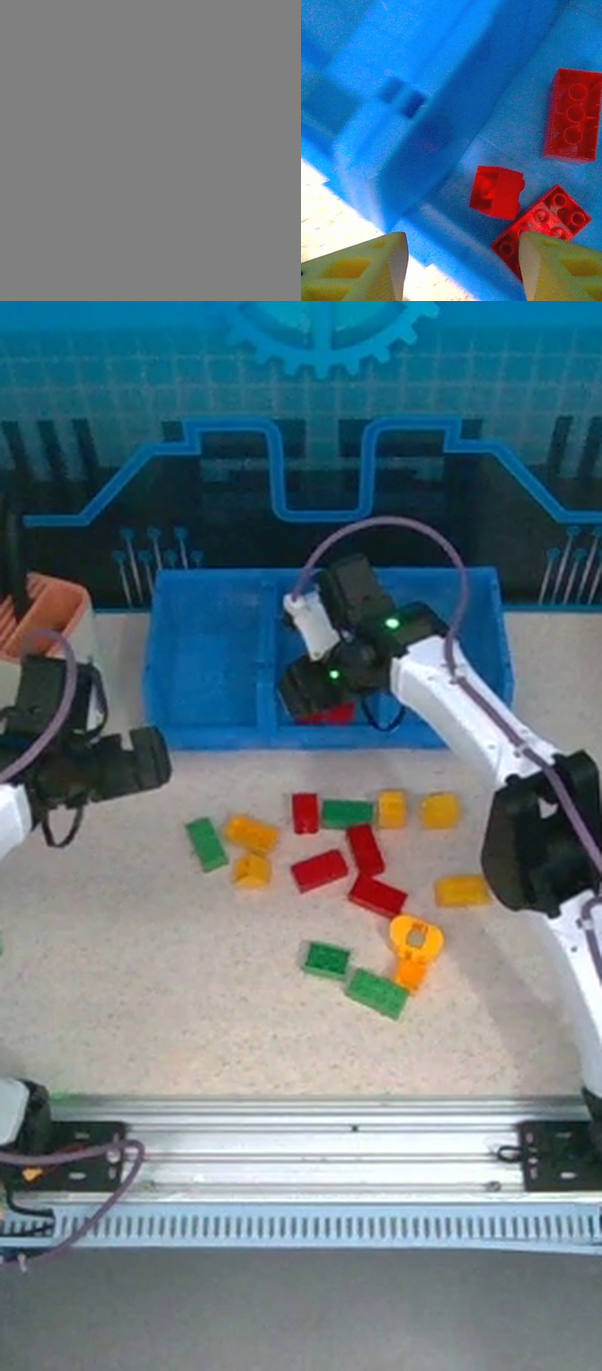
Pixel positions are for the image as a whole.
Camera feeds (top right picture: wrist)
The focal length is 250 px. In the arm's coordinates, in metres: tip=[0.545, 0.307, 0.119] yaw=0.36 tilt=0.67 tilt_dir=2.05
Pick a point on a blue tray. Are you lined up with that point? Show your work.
Blue tray: at (371, 163)
Where the gripper would land, going straight down: (474, 223)
Error right in the picture ≈ -0.032 m
Error up in the picture ≈ 0.030 m
Picture right, in the arm's axes = (cos(yaw), sin(yaw)) = (cos(0.36), sin(0.36)) = (0.936, 0.352)
Picture up, in the arm's axes = (-sin(yaw), cos(yaw)) = (-0.352, 0.936)
Move = error right × picture right + error up × picture up = -0.032 × (0.936, 0.352) + 0.030 × (-0.352, 0.936) = (-0.041, 0.017) m
New position = tip + move = (0.545, 0.307) + (-0.041, 0.017) = (0.504, 0.324) m
Length of the move = √((-0.041)² + 0.017²) = 0.044 m
Lined up (within 0.02 m)? 0.044 ≥ 0.02, so no
